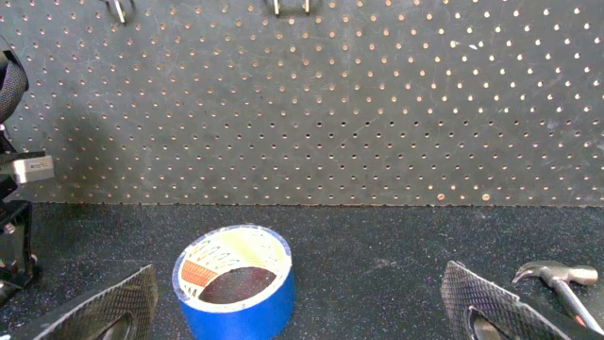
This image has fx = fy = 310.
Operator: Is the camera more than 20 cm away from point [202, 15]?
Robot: Yes.
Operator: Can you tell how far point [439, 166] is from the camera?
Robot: About 34.1 cm.
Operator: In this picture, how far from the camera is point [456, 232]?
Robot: About 32.3 cm.
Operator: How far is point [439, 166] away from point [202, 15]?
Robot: About 29.0 cm.
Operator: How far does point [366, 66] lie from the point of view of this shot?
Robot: About 30.2 cm.
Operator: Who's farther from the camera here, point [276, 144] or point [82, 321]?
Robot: Point [276, 144].
